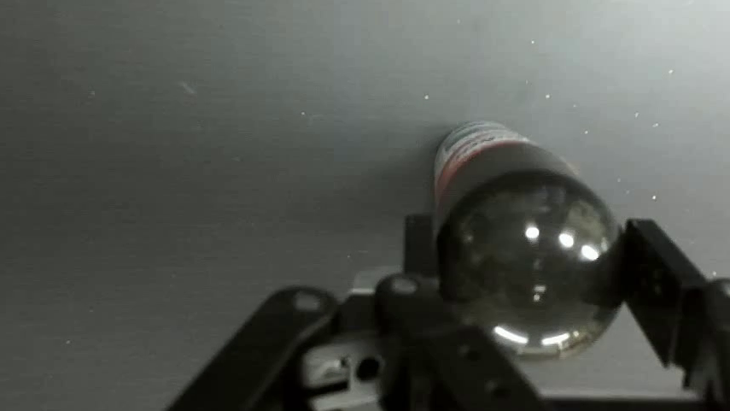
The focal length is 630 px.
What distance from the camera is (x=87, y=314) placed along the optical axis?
14.93 inches

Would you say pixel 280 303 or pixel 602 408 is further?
pixel 280 303

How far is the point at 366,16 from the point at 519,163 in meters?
0.192

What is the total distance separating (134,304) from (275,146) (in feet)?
0.408

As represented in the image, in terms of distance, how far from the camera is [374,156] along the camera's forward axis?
345 mm

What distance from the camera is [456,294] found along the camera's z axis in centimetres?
15.8

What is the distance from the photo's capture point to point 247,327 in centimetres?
11.1

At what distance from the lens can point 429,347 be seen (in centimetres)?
9.7

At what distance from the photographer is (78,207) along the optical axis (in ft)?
1.205

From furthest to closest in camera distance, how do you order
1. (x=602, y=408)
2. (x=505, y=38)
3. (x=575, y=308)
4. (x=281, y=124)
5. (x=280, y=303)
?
(x=281, y=124) > (x=505, y=38) > (x=575, y=308) > (x=280, y=303) > (x=602, y=408)

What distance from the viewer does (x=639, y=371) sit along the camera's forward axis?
1.161 ft

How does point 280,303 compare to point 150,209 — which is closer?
point 280,303

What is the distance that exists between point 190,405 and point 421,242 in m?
0.067

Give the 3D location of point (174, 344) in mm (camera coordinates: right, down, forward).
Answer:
(-110, 81, 378)

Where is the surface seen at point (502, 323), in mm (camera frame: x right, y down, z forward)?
(34, 29, 152)

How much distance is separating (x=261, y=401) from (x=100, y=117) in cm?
30.3

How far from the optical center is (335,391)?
0.118 meters

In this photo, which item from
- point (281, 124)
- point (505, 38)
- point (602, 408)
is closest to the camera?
point (602, 408)

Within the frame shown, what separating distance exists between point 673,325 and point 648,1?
24.2cm

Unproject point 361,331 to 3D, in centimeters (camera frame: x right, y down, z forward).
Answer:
(0.0, 2.3, 11.7)

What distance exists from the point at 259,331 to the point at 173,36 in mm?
273

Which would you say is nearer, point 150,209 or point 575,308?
point 575,308

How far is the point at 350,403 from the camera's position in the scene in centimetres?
12.0
